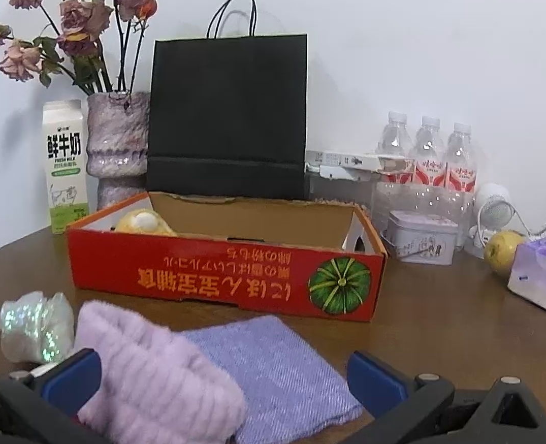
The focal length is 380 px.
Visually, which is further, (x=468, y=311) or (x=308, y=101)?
(x=308, y=101)

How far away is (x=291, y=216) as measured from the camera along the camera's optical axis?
1.853 ft

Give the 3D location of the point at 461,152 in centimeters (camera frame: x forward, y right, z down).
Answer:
(60.3, 33.5, -12.8)

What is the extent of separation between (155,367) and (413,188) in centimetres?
55.7

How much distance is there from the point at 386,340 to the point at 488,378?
4.10 inches

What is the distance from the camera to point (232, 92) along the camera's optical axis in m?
0.556

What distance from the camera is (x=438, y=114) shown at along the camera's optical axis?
62.5 cm

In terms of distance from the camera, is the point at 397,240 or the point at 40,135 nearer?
the point at 397,240

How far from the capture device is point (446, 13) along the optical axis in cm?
57.6

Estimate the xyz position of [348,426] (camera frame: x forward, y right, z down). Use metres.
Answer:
(0.211, 0.051, 0.128)

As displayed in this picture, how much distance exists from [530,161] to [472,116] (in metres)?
0.154

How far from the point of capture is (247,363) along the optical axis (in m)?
0.266

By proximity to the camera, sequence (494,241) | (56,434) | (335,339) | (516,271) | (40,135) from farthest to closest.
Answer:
(40,135) > (494,241) > (516,271) > (335,339) > (56,434)

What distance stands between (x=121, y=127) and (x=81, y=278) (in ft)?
0.982

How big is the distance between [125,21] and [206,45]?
0.134 metres

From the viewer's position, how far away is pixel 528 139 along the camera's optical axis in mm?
606

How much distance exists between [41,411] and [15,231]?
3.073 feet

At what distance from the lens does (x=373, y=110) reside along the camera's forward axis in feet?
2.105

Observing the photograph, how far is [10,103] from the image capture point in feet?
2.333

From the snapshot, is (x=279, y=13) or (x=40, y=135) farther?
(x=40, y=135)

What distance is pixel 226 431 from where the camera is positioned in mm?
161

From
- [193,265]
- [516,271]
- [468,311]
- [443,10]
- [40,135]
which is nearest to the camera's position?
[193,265]

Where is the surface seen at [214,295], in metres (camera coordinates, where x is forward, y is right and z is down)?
(0.362, -0.057, 0.072)
